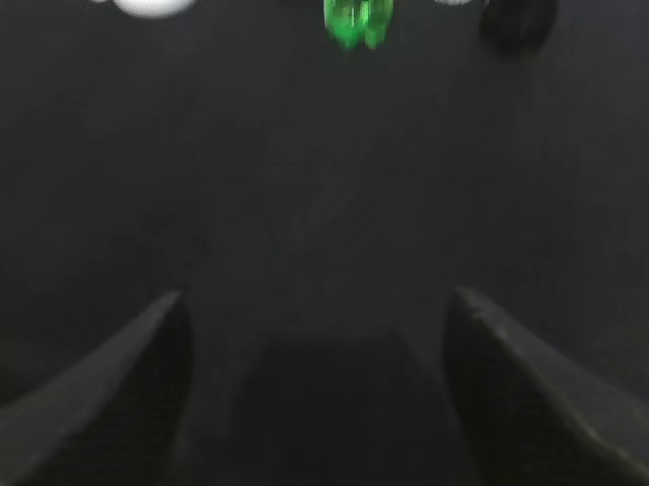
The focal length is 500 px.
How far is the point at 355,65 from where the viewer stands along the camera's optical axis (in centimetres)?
38.6

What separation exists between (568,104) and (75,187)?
0.35 meters

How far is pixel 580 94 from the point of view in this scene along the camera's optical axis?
36.3cm

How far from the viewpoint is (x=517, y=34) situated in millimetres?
395

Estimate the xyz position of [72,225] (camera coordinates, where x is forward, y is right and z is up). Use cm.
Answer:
(32.2, -16.3, 0.0)

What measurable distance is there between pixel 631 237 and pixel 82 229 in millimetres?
335

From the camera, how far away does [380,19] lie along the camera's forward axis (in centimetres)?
40.7

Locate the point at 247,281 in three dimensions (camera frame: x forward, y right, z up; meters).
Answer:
(0.290, -0.046, -0.033)

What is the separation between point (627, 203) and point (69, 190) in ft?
1.17

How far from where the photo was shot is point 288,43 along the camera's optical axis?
0.40 meters

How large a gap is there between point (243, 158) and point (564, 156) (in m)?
0.21

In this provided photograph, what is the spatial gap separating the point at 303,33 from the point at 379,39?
0.06 meters

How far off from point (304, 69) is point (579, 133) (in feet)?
0.66

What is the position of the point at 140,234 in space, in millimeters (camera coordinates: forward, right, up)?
(312, -116, -6)

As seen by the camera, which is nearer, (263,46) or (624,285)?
(624,285)

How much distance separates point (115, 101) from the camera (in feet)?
1.22

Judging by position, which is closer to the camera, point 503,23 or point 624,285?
point 624,285

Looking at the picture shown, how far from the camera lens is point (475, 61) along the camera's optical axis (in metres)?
0.39

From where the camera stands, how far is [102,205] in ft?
1.07

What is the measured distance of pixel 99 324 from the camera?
0.29m
